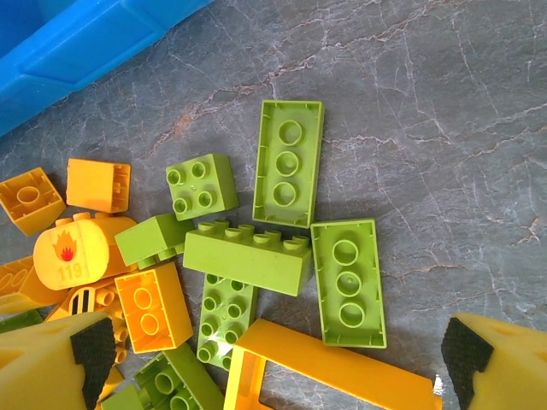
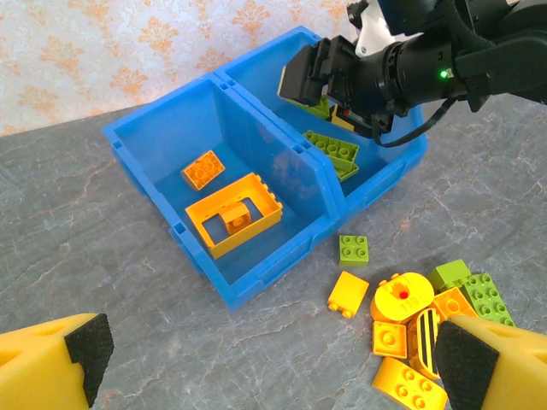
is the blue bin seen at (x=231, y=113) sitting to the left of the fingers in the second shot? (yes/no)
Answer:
Yes.
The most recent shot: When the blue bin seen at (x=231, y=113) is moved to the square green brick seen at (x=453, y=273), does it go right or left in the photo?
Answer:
Right.
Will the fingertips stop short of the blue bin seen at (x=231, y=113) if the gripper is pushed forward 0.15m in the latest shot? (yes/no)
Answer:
Yes.
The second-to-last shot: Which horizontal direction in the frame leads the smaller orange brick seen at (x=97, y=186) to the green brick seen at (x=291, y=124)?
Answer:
Right.
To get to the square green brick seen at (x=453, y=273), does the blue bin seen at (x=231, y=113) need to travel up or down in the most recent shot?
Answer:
Down.
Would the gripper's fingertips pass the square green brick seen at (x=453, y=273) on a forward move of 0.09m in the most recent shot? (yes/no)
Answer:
No.
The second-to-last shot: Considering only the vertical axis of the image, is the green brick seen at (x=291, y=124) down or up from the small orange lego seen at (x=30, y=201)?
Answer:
Up.
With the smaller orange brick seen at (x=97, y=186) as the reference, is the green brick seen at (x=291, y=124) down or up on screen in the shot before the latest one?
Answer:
Up.
